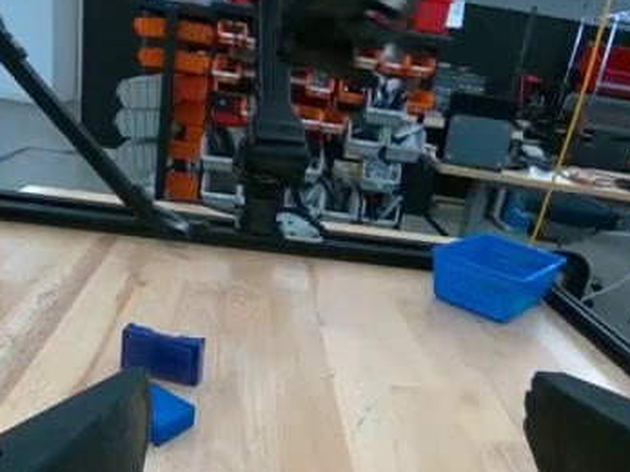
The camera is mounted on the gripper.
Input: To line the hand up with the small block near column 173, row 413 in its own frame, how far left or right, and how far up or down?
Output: left 8.0 centimetres, then down 15.4 centimetres
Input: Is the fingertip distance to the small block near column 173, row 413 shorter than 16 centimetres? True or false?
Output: false
